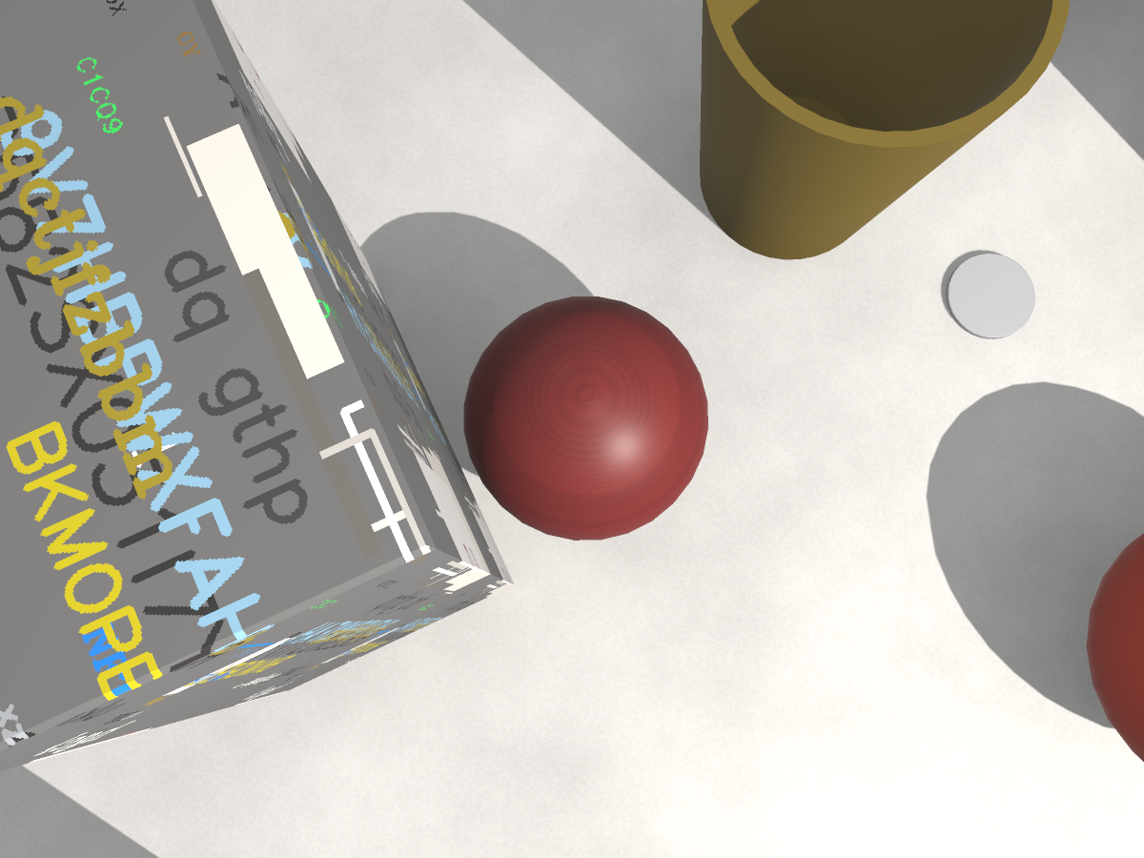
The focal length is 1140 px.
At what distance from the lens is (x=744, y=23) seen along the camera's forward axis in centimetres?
26.1

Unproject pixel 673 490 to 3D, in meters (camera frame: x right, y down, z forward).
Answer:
(0.023, 0.014, 0.253)

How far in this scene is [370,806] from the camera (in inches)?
11.00

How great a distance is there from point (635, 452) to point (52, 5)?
0.14 meters

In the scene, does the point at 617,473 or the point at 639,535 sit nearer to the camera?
the point at 617,473

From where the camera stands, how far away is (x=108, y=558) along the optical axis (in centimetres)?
12.2

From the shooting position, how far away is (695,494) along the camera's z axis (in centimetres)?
29.2

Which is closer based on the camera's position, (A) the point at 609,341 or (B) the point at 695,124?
(A) the point at 609,341

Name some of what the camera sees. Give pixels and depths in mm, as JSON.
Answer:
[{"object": "cup", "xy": [856, 79], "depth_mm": 288}, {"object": "ball", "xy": [585, 418], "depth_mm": 238}]

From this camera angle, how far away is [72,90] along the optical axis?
0.13 m

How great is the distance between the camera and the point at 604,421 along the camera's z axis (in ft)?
0.78

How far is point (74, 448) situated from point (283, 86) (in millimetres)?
210

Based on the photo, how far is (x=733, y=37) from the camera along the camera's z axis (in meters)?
0.21

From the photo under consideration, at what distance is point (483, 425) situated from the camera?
0.816 feet

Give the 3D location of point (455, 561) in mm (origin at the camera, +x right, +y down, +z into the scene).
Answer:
(-15, 17, 147)

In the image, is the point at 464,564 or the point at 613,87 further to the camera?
the point at 613,87

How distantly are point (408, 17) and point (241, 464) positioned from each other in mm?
222

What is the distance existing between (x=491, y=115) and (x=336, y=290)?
0.17 m
